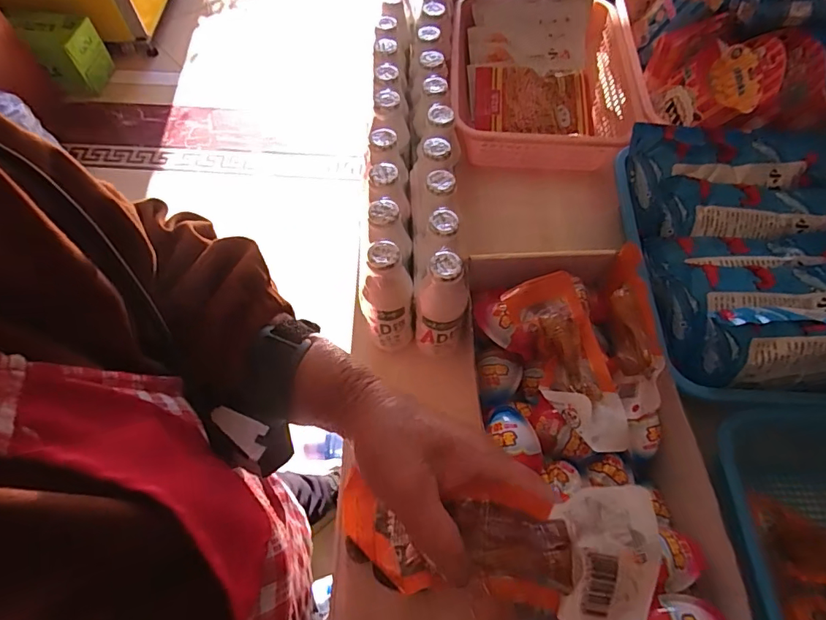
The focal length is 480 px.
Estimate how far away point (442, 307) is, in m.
0.464
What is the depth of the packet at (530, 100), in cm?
72.3
